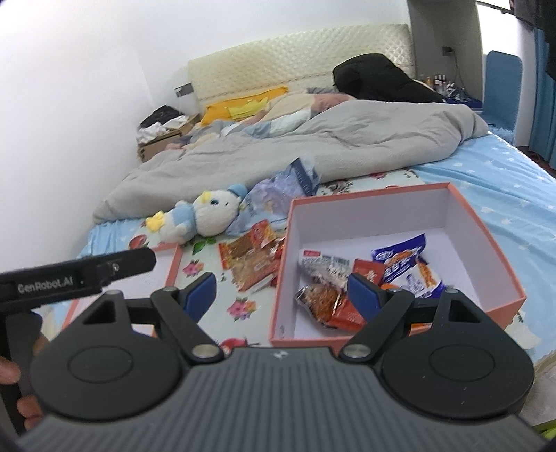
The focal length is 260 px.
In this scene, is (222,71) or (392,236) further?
(222,71)

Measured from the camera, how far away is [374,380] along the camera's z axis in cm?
4.5

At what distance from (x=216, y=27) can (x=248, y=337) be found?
2.194 m

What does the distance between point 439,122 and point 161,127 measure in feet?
6.105

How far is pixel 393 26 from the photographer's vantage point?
59.07 inches

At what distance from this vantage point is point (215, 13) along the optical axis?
1.583 meters

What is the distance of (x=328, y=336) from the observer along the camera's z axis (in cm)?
37.4

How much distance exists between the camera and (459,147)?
0.764 m

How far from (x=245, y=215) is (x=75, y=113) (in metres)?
1.434

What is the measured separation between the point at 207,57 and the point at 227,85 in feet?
1.035

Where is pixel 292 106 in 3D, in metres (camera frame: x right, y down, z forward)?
(0.048, -0.514, 1.159)

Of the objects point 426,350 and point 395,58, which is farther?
point 395,58

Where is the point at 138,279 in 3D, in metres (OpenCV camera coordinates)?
(-0.374, 0.168, 0.582)

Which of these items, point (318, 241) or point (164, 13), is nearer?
point (318, 241)

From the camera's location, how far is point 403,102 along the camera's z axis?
93.1 cm

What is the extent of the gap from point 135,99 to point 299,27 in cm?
146.7

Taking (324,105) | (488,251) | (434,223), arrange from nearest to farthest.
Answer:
(488,251)
(434,223)
(324,105)

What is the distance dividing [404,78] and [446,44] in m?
1.187

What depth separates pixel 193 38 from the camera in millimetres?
1701

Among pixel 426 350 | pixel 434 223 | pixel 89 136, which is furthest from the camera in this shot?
pixel 89 136

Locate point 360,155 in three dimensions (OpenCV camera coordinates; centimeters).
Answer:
(23.6, -17.5, 73.5)

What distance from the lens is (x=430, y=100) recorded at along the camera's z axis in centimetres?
100.0

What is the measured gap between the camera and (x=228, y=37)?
5.594 feet
